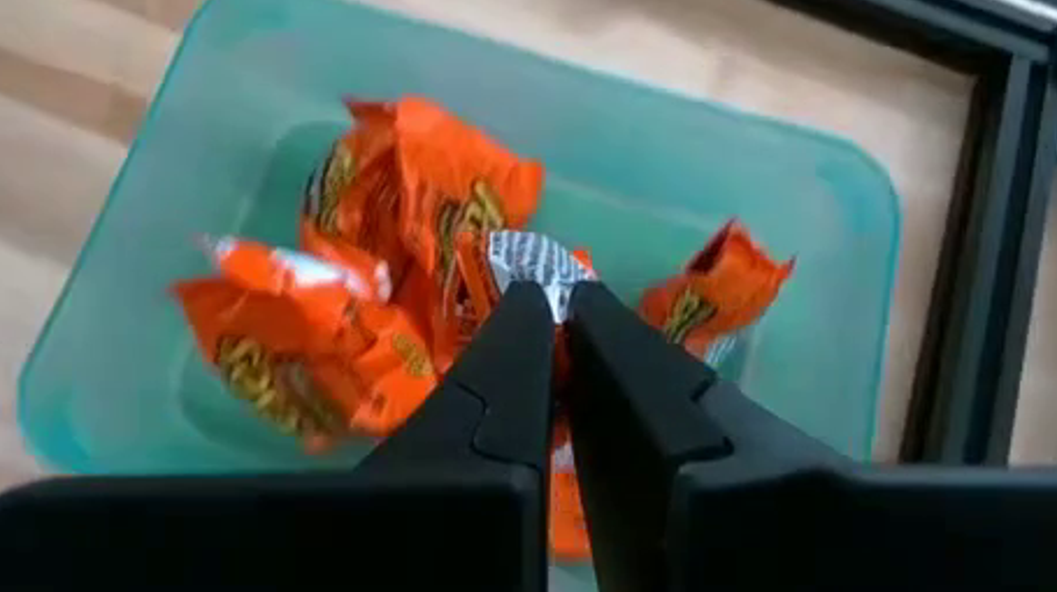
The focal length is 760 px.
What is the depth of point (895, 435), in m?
0.235
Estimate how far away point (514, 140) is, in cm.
23.7
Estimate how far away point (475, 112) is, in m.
0.225
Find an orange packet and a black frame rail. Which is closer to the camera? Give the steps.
Orange packet: pixel (716, 298), depth ≈ 21.5 cm
Black frame rail: pixel (1041, 56), depth ≈ 25.8 cm
Compare the depths: 21.5 < 25.8
Answer: orange packet
